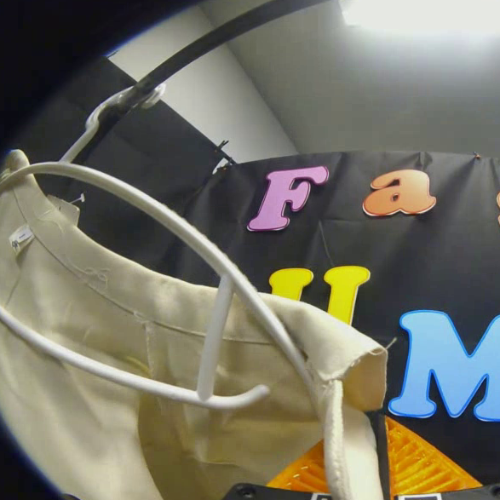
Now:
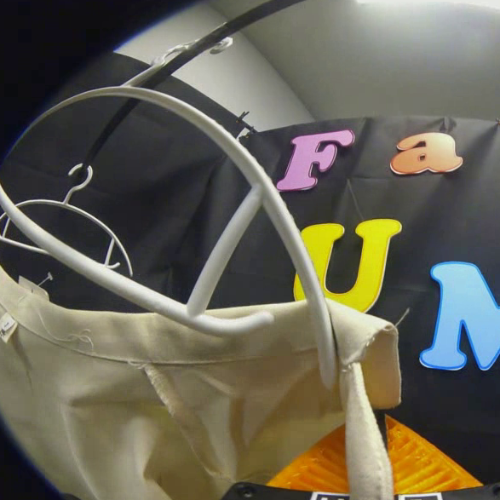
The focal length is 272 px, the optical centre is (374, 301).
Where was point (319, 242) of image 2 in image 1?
[288, 287]
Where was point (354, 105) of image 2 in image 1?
[336, 133]
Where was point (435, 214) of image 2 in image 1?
[406, 259]
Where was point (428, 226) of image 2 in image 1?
[398, 272]
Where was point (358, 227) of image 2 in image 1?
[327, 273]
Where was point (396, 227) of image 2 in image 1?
[365, 274]
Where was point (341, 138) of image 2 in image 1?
[316, 175]
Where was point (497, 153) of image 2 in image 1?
[472, 191]
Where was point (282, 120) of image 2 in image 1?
[261, 150]
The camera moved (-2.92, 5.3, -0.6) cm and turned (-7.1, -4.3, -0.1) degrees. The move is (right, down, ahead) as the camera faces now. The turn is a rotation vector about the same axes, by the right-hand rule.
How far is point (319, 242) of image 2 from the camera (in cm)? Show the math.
In image 1: (288, 287)
Lens distortion: too large to triangulate
Depth ≈ 75.7 cm
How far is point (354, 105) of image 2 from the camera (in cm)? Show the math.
In image 1: (336, 133)
Lens distortion: too large to triangulate
Depth ≈ 183.4 cm
